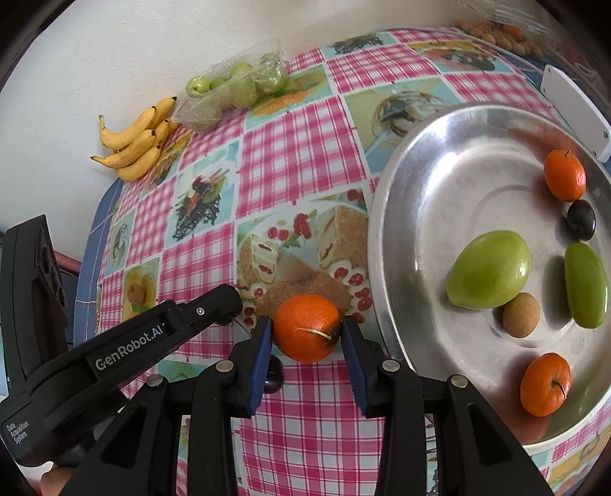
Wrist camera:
Check if the spot at (112, 309) is closer to camera than the spot at (273, 164).
no

how far is the spot at (340, 199) from the spot at (366, 439) in real life
about 173 mm

I'd like to know which is nearer the camera: the spot at (340, 199) or the spot at (366, 439).
the spot at (366, 439)

